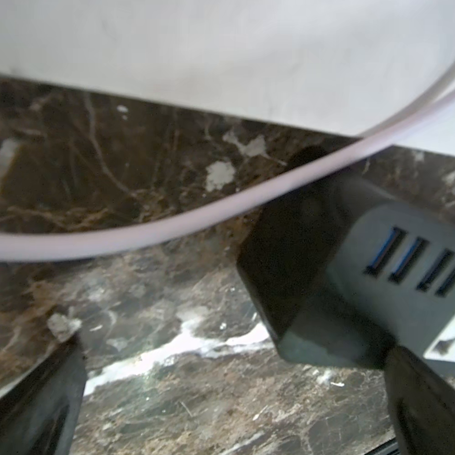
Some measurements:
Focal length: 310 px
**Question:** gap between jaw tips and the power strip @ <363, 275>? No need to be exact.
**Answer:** The power strip @ <363, 275> is 5cm away.

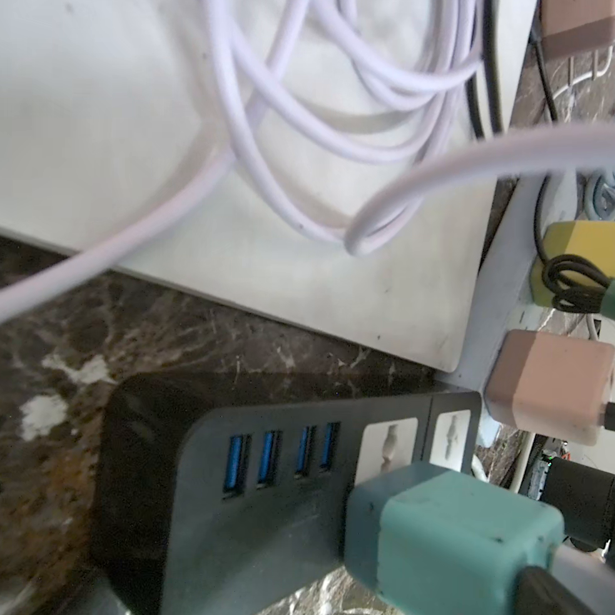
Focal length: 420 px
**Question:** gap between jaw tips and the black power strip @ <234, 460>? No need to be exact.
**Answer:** The black power strip @ <234, 460> is 3cm away.

